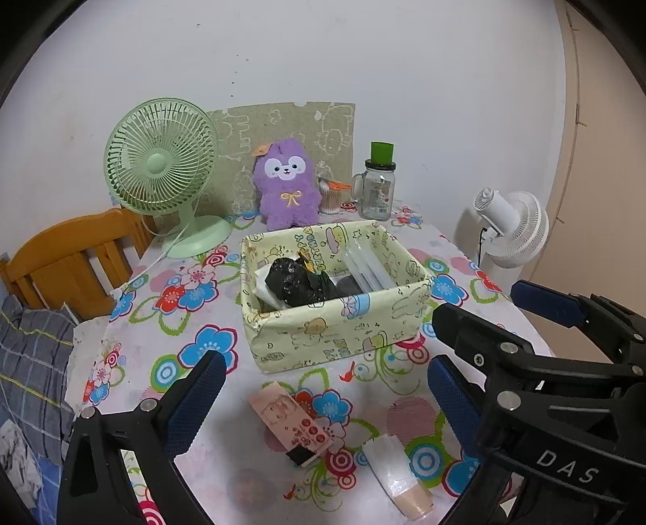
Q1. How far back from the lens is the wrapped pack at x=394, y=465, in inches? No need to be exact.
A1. 7 in.

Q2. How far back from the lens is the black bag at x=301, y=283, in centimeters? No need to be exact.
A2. 25 cm.

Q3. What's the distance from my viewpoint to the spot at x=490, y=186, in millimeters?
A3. 751 mm.

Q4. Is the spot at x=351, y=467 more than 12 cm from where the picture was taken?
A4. Yes.

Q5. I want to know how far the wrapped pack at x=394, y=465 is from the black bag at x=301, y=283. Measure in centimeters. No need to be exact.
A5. 20 cm.

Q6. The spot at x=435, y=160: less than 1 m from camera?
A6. Yes.

